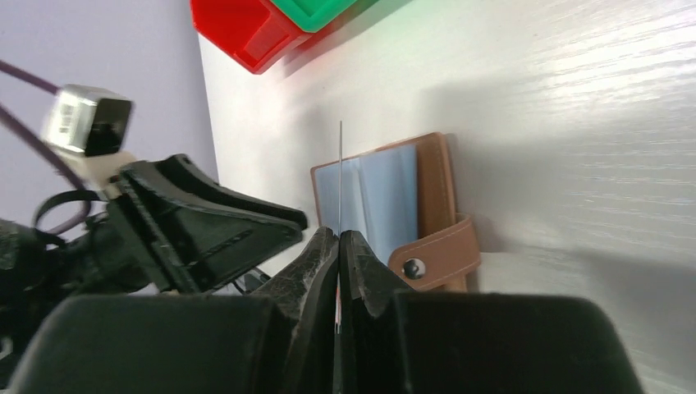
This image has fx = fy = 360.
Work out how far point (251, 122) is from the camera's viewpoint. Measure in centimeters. 46 centimeters
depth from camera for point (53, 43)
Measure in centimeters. 59 centimeters
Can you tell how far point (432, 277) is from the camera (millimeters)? 160 millimeters
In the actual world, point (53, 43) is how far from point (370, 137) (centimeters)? 66 centimeters
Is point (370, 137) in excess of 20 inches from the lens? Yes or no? No
